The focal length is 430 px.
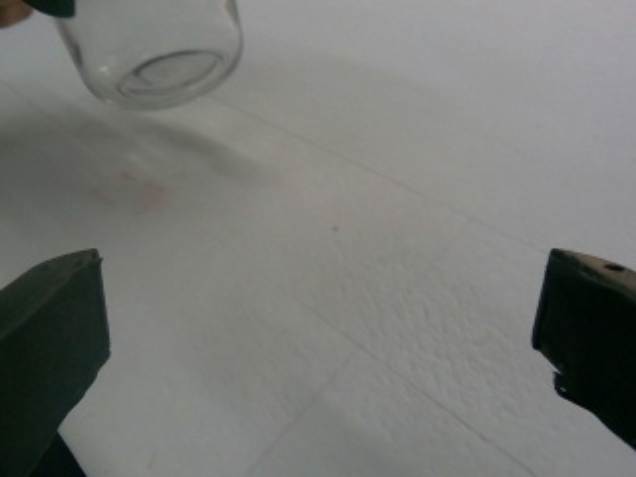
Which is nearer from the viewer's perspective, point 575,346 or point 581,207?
point 575,346

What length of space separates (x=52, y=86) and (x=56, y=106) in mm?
36

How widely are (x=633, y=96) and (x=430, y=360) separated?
0.226m

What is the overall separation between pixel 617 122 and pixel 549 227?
0.100 metres

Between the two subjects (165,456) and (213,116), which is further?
(213,116)

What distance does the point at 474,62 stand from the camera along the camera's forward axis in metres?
0.324

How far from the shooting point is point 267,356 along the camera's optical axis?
187 millimetres

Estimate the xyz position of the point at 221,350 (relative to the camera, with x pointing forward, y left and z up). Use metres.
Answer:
(0.189, 0.043, -0.050)

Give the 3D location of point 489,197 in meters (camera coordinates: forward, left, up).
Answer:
(0.238, -0.090, 0.022)

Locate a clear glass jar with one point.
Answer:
(152, 44)

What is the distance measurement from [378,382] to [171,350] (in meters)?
0.092

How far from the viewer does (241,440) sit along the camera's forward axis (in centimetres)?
16.5

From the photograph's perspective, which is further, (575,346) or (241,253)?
(241,253)

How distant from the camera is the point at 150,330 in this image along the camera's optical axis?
7.78 inches

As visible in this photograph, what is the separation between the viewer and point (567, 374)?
89 mm

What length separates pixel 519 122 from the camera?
0.277 metres

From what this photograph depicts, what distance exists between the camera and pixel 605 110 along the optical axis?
10.91 inches

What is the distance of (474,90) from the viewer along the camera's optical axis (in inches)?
11.89
